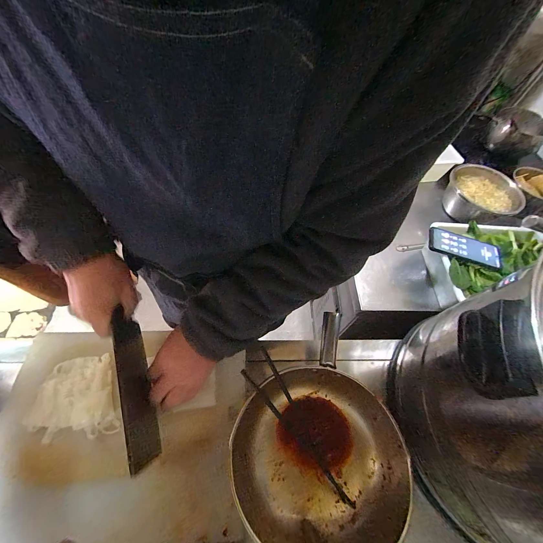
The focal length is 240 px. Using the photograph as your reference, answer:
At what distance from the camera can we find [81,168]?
9.68 inches

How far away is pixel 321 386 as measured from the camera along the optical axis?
0.42 m

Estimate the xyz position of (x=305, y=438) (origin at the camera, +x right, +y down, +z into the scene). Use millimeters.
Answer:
(57, 275, 398)

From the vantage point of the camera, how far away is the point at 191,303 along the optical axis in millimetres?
361

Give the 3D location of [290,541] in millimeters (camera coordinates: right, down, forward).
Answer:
(23, 328, 293)

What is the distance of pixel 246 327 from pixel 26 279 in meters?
1.25

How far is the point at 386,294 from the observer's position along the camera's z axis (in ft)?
2.07

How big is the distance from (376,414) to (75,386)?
486 millimetres

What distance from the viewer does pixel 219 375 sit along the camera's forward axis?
416 mm

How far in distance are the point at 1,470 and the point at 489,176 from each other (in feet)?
4.17

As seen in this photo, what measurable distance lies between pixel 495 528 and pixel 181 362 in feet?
1.34

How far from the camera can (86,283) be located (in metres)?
0.32

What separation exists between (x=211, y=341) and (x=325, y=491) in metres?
0.28

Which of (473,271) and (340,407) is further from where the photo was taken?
(473,271)

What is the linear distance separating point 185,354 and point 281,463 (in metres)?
0.22

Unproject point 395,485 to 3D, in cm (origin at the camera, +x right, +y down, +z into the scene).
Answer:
(17.1, 29.6, 33.3)

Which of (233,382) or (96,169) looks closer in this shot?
(96,169)

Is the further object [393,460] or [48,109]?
[393,460]

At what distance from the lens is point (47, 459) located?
13.73 inches

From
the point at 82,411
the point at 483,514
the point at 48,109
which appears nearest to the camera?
the point at 48,109

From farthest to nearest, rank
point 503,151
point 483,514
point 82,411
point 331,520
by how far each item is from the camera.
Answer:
point 503,151, point 82,411, point 331,520, point 483,514

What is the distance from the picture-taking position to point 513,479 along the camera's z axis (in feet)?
0.79

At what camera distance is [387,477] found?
1.126 feet
